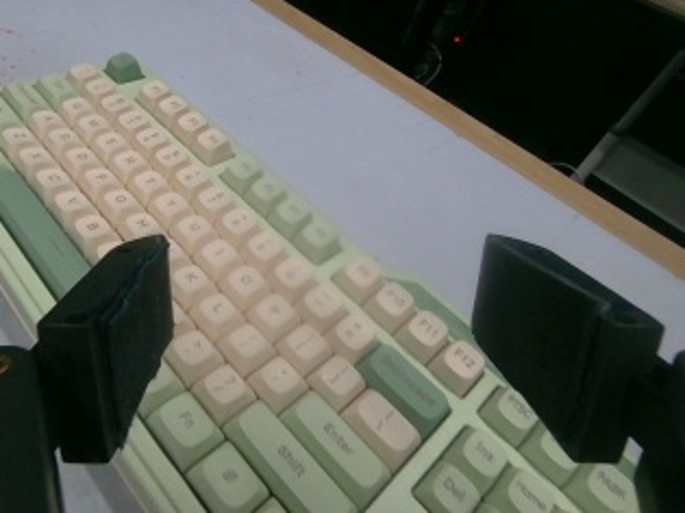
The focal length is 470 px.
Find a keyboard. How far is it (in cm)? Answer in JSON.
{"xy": [329, 403], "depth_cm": 17.9}
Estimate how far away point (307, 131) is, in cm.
37.0
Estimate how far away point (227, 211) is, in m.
0.23
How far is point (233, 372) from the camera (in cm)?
17.6
